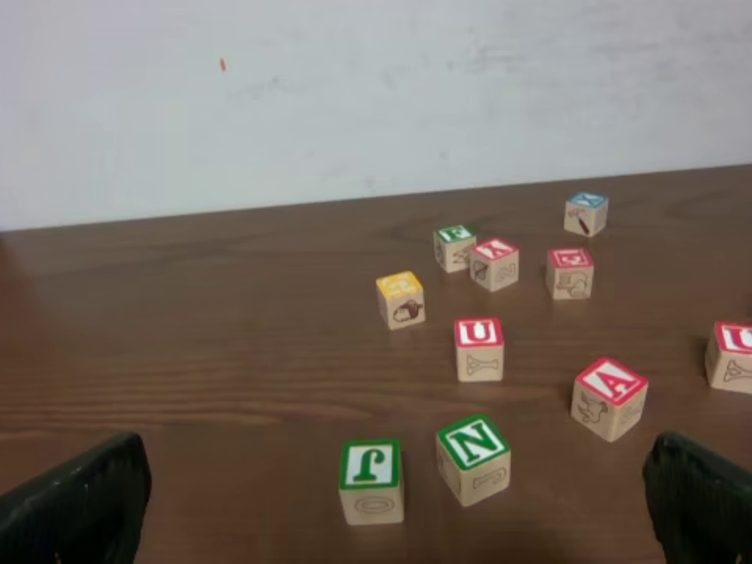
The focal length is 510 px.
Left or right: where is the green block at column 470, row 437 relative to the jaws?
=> right
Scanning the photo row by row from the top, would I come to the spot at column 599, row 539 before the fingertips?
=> no
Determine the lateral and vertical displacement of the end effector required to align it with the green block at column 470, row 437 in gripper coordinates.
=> right by 4.1 cm and down by 11.6 cm
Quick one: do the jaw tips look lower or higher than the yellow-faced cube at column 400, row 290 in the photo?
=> lower
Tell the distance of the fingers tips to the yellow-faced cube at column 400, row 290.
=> ~29.3 cm
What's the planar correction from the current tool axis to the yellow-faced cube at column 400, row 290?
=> right by 0.6 cm and down by 10.3 cm
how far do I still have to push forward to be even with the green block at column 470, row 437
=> ~13.2 cm
